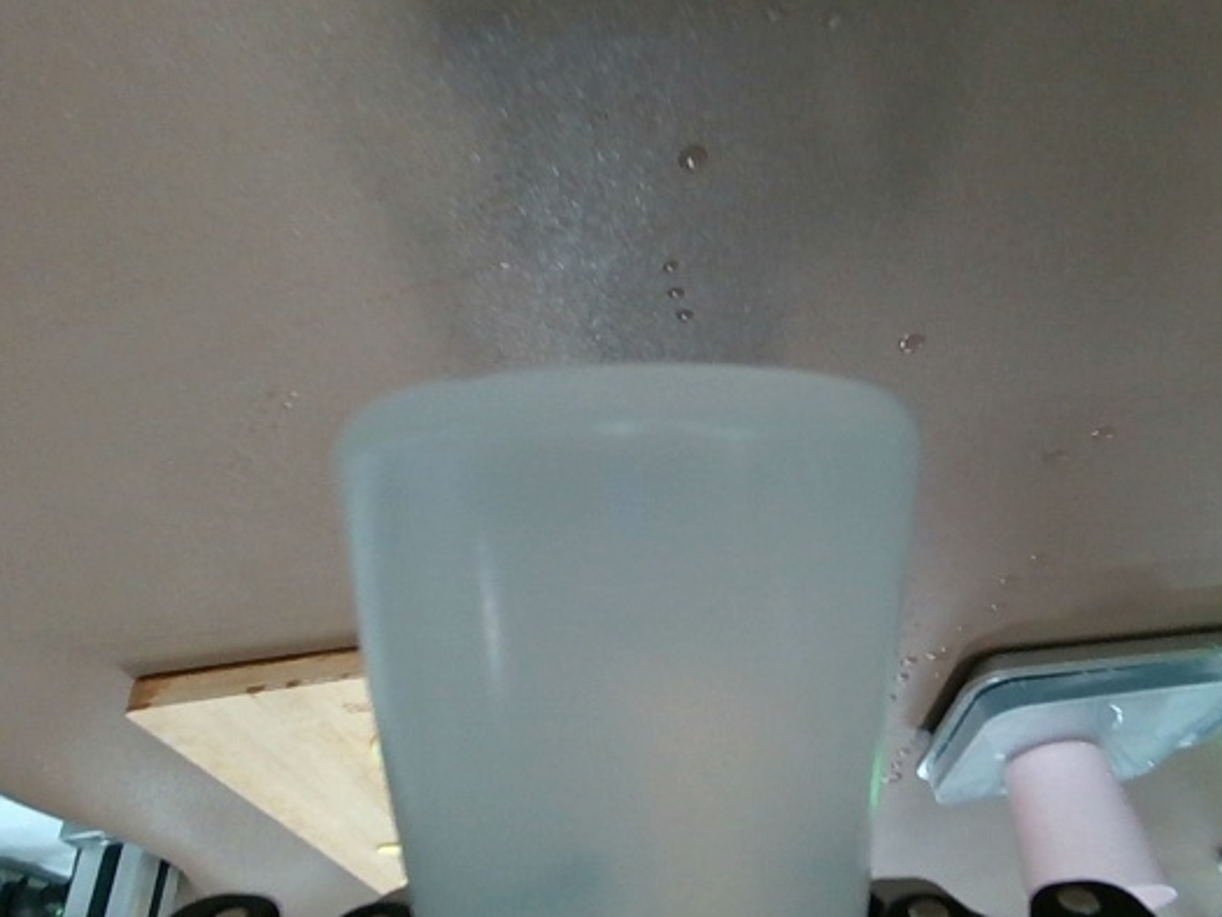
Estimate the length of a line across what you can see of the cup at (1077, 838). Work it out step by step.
Actual size ~ 6.7 cm
Edge pixels: (1022, 865), (1135, 810)
Size in pixels = sqrt((1135 - 1022)**2 + (865 - 810)**2) = 126 px
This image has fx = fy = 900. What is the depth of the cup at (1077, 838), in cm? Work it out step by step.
Depth = focal length * actual size / size in pixels = 900 * 6.7 / 126 = 47.9 cm
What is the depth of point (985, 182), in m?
0.246
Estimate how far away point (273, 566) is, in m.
0.340
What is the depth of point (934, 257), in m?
0.265
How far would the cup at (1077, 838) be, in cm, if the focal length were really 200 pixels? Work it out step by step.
Depth = focal length * actual size / size in pixels = 200 * 6.7 / 126 = 10.6 cm
